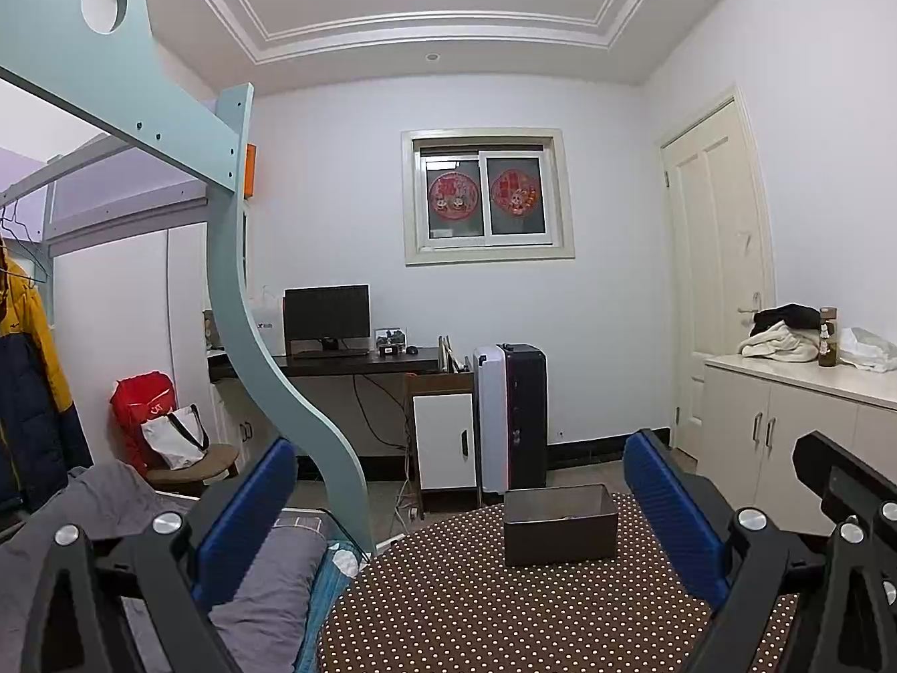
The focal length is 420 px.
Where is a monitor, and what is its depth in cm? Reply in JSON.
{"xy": [315, 313], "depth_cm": 222.8}
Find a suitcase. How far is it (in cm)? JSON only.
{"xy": [511, 373], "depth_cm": 186.8}
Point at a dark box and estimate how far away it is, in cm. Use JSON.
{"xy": [552, 524], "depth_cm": 43.2}
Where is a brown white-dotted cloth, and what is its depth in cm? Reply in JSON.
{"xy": [456, 659], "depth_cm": 28.4}
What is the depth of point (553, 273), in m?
2.43
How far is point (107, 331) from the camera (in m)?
1.24
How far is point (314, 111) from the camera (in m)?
2.32
